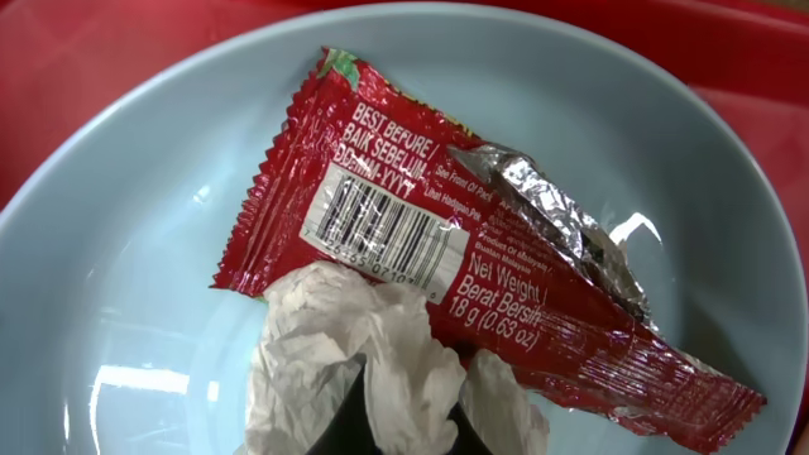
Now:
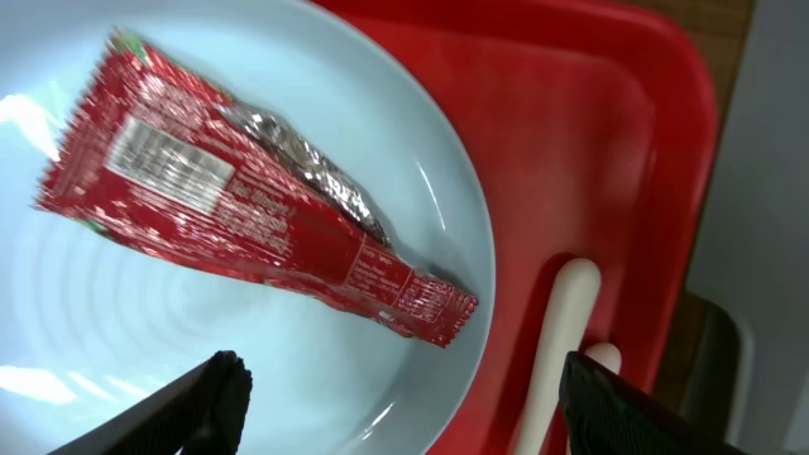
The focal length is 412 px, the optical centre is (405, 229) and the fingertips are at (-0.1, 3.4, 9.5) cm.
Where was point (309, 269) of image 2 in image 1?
[559, 369]
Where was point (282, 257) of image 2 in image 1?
[530, 356]
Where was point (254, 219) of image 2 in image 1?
[498, 308]
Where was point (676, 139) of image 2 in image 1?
out of view
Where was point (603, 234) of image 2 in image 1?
out of view
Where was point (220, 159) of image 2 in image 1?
[451, 223]
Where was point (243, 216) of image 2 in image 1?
[484, 306]
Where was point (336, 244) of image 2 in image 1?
[600, 336]
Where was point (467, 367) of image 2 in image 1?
out of view
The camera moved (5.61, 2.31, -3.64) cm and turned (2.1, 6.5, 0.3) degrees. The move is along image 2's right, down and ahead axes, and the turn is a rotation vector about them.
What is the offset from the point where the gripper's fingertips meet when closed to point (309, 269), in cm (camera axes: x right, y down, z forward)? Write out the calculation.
In image 1: (559, 369)
Lens distortion: small
With the camera's turn undone = (559, 369) rotated by (-2.1, -6.5, -0.3) degrees = (510, 380)
Parallax in x = 510 - 309 = 201 px
Pixels from centre = 510 - 405 = 105 px
Depth = (focal length * move right - pixels from centre * move ahead) / parallax = (412 * 5.61 - 105 * (-3.64)) / 201 = (2311.32 - (-382.2)) / 201 = 2693.52 / 201 = 13.4 cm
Right of the camera = (x - centre x) * depth / focal length = (309 - 405) * 13.4 / 412 = -3.1 cm
Down from the camera = (y - centre y) * depth / focal length = (269 - 229) * 13.4 / 412 = 1.3 cm
From the fingertips = (right, down, depth) - fingertips = (-3.1, 1.3, 13.4) - (-0.1, 3.4, 9.5) = (-3.0, -2.1, 3.9) cm
Between the fingers? no
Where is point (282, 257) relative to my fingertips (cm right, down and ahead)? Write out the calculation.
In image 1: (530, 356)
Lens distortion: small
With the camera's turn undone = (530, 356) rotated by (-2.1, -6.5, -0.3) degrees = (482, 368)
Parallax in x = 482 - 282 = 200 px
Pixels from centre = 482 - 405 = 77 px
Depth = (focal length * move right - pixels from centre * move ahead) / parallax = (412 * 5.61 - 77 * (-3.64)) / 200 = (2311.32 - (-280.28)) / 200 = 2591.6 / 200 = 13.0 cm
Right of the camera = (x - centre x) * depth / focal length = (282 - 405) * 13.0 / 412 = -3.9 cm
Down from the camera = (y - centre y) * depth / focal length = (257 - 229) * 13.0 / 412 = 0.9 cm
From the fingertips = (right, down, depth) - fingertips = (-3.9, 0.9, 13.0) - (-0.1, 3.4, 9.5) = (-3.8, -2.5, 3.5) cm
Between the fingers? no
